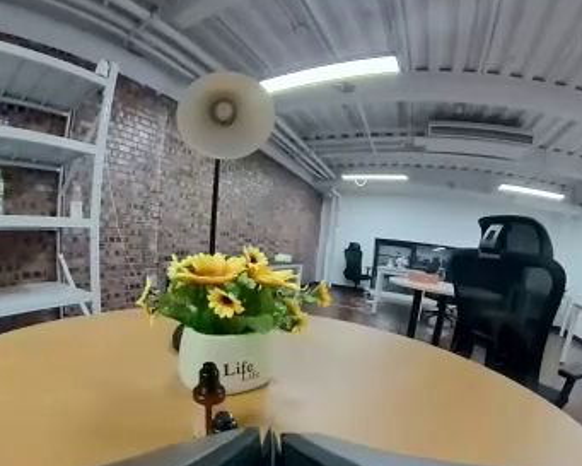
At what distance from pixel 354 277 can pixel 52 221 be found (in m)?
5.223

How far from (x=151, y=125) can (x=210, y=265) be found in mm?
2572

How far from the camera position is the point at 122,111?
2001 millimetres

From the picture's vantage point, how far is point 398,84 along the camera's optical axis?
2732 mm

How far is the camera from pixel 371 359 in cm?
43.3

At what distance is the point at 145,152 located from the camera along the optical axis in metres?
2.246

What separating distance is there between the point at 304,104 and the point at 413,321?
2.766 metres

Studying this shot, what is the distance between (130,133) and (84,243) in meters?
1.060

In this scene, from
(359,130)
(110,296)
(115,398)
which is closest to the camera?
(115,398)

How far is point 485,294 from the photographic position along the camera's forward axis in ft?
2.880

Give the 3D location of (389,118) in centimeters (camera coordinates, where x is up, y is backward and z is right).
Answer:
(174.7, -381.6, 146.9)

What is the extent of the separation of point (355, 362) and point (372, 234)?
17.864ft

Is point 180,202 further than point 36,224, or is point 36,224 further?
point 180,202

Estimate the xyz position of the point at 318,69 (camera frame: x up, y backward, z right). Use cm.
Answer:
(133.8, -203.8, 23.4)

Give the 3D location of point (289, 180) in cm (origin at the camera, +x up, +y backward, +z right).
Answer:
(98.1, -487.8, -2.6)

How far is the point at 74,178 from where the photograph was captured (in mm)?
1632

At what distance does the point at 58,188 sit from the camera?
1.502 meters

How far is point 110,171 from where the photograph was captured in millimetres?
1923

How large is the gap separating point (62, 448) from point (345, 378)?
0.376 m

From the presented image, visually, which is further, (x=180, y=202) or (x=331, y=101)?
(x=331, y=101)

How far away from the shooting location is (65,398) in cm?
19.0

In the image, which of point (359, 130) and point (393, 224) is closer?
point (359, 130)

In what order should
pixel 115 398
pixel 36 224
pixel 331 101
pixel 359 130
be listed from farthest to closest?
pixel 359 130, pixel 331 101, pixel 36 224, pixel 115 398
